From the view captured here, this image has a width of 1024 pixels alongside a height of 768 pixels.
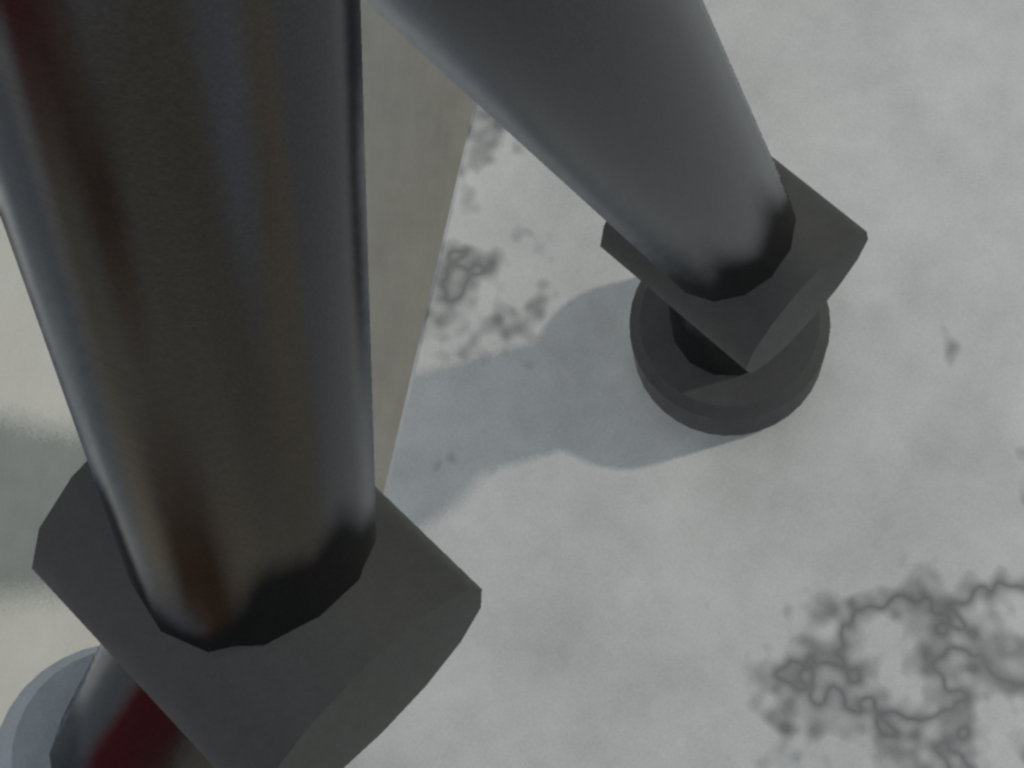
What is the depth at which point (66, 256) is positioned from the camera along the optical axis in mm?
155

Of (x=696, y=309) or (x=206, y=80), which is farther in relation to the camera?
(x=696, y=309)

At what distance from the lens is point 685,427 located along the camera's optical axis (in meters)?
0.554

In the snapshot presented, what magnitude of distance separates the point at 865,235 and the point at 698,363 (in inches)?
3.96

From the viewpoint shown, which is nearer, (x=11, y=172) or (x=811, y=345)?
(x=11, y=172)

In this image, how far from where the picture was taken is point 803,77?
58.4cm

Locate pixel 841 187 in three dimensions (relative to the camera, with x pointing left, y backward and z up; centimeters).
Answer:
(-13.1, -57.0, 7.8)

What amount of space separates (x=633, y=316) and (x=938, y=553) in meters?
0.143

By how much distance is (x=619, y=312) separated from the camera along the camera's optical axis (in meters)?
0.570

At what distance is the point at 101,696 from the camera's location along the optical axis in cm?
27.5

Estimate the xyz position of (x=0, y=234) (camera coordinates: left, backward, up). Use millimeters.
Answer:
(156, -439, 46)

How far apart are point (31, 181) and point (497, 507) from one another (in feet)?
1.372

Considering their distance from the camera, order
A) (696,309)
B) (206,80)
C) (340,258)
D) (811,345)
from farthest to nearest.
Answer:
(811,345) > (696,309) > (340,258) > (206,80)

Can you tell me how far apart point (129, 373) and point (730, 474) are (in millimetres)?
400

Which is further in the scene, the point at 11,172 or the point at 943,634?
the point at 943,634

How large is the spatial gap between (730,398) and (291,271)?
37.3 cm

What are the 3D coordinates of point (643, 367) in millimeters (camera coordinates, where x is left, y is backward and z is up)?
(-49, -530, 6)

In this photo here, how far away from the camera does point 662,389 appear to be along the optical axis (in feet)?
1.726

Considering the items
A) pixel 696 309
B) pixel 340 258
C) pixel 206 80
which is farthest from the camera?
pixel 696 309

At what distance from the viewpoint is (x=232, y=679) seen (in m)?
0.237

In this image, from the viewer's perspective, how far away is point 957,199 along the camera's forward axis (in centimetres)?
56.3

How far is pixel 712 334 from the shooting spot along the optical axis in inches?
17.21

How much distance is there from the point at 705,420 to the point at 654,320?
41 millimetres
